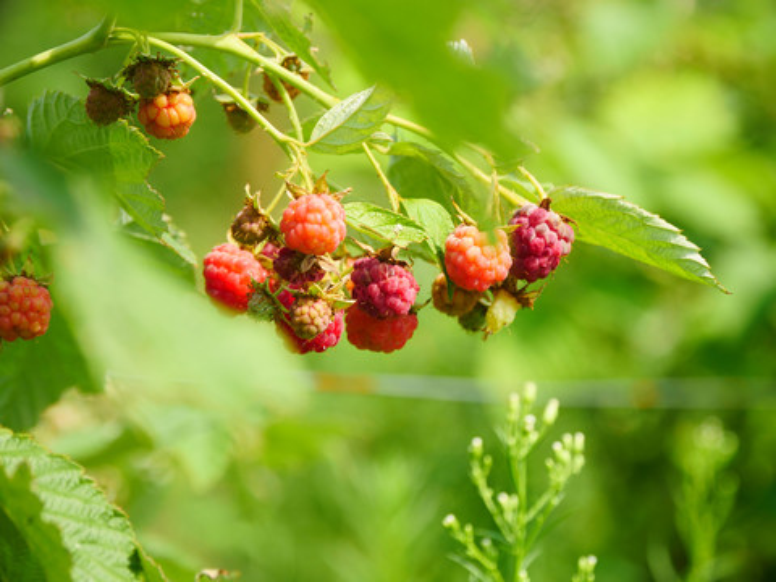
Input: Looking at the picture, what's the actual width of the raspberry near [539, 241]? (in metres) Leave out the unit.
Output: 0.018
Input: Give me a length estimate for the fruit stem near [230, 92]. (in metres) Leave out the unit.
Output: 0.052
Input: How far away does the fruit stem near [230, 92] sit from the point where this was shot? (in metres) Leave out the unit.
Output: 0.353
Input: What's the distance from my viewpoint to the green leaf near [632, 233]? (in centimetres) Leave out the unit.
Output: 36.6
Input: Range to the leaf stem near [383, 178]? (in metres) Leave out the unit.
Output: 0.370
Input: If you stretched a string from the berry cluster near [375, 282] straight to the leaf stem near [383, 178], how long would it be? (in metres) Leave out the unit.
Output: 0.028
